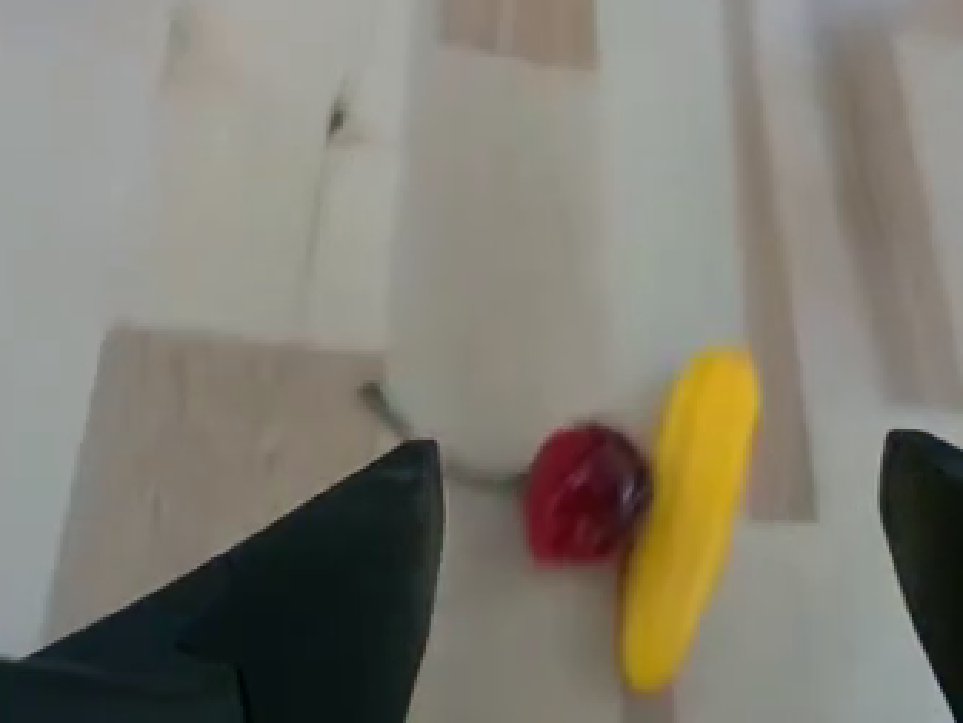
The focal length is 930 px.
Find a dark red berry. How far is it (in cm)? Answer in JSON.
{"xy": [584, 492], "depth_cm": 15.3}
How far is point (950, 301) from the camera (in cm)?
21.9
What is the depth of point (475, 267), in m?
0.183
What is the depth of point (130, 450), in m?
0.149
